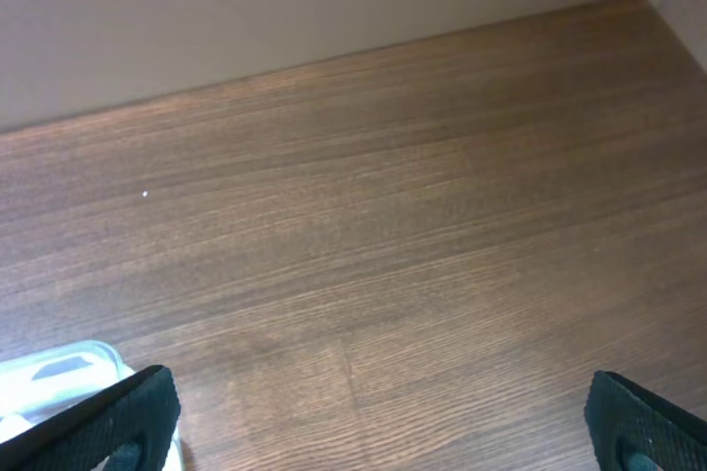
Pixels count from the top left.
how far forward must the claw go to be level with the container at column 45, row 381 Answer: 0.117 meters
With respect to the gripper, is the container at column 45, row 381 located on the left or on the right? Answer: left
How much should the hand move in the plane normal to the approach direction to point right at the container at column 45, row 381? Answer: 0.200 meters to the left, then 0.112 meters down
